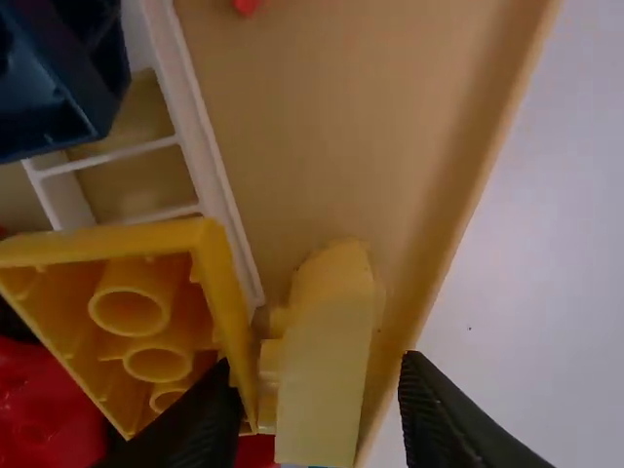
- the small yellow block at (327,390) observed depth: 8.4 cm.
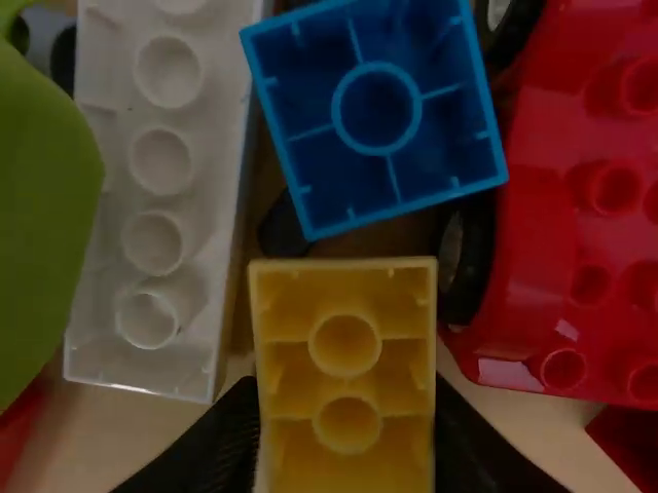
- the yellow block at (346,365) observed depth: 7.0 cm.
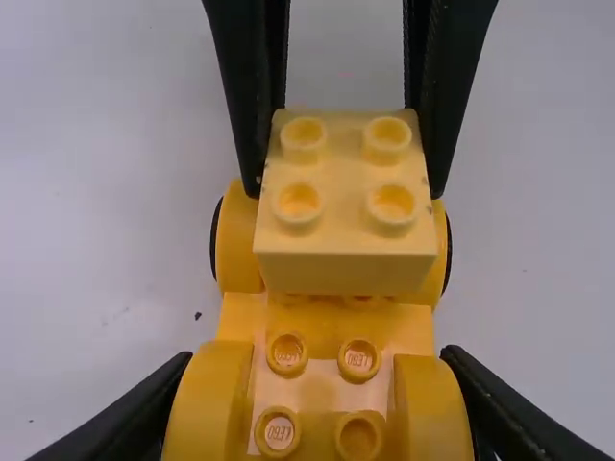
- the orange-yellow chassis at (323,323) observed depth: 8.7 cm.
